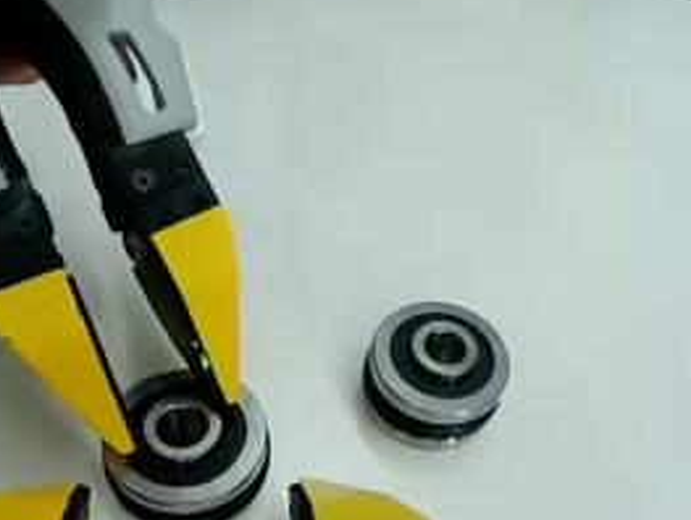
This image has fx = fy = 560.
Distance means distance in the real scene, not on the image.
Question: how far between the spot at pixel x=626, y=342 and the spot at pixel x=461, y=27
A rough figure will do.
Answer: Around 362 millimeters, point to point.

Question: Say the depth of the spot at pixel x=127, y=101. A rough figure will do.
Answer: Approximately 127 millimeters.

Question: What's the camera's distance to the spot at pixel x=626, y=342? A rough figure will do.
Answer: Approximately 190 millimeters.

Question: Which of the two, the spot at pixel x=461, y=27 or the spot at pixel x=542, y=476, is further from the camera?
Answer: The spot at pixel x=461, y=27, by depth.

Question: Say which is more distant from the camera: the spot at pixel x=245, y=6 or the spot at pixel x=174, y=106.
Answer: The spot at pixel x=245, y=6 is further.

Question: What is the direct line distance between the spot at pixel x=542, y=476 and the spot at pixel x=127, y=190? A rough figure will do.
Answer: Around 139 millimeters.

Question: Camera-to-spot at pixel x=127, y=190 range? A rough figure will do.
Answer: Its depth is about 124 millimeters.

